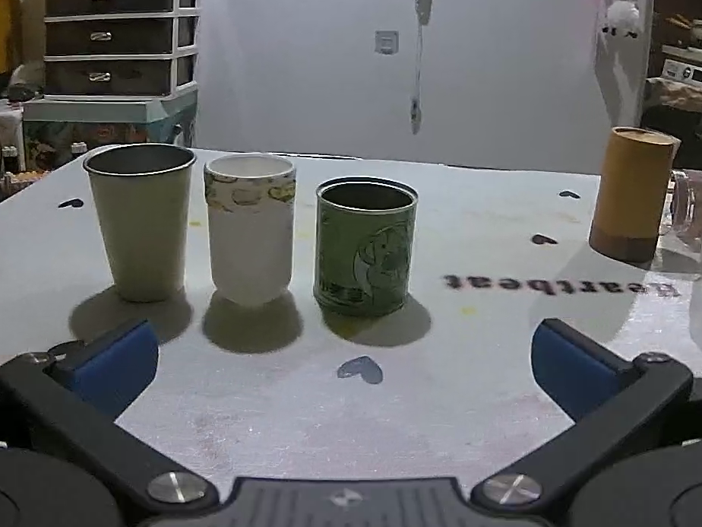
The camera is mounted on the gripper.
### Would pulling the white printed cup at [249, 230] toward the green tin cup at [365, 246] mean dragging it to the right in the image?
yes

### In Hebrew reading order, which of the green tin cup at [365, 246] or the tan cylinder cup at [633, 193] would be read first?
the tan cylinder cup

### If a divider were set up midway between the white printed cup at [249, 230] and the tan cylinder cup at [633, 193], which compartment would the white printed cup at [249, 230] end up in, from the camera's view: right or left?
left

